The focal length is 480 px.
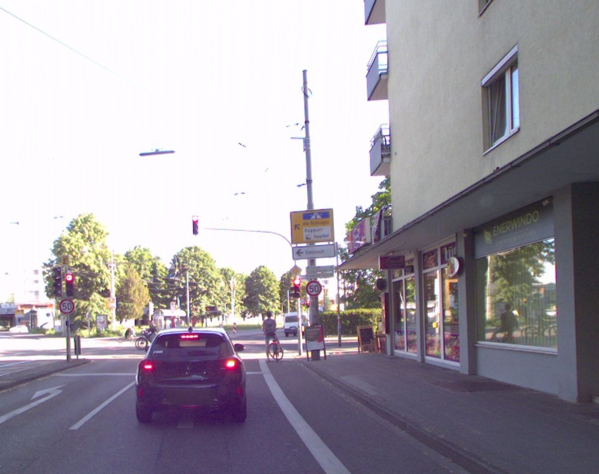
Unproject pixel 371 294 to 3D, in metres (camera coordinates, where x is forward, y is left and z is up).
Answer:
(40.67, -5.39, -4.74)

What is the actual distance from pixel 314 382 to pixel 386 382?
1940mm

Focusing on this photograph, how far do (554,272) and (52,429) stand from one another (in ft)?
25.8

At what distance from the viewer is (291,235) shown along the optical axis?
18.2 metres

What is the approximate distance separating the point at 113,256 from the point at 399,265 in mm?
51531

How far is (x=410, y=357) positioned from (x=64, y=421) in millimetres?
11255

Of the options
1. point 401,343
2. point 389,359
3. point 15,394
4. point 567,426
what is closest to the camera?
point 567,426

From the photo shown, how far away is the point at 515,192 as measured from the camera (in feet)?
28.3

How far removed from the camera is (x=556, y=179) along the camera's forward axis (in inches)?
316

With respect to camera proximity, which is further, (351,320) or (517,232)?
(351,320)

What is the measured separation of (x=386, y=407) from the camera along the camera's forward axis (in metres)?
7.75

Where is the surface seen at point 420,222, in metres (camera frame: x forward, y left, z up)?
(10.64, -2.30, 0.21)

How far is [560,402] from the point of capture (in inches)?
304

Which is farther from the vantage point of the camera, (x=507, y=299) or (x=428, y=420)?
(x=507, y=299)

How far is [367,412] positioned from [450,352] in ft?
17.5

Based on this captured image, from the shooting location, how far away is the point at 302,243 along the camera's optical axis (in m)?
18.2

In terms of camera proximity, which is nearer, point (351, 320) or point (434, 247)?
point (434, 247)

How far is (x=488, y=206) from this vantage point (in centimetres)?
958

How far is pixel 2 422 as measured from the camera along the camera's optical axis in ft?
20.9

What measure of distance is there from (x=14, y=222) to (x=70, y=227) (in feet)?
147

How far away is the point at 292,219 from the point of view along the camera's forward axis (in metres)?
18.3

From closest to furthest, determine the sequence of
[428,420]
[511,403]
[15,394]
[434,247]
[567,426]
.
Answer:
[567,426], [428,420], [511,403], [15,394], [434,247]

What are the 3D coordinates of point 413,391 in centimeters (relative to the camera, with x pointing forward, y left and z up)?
(903, -201, -279)
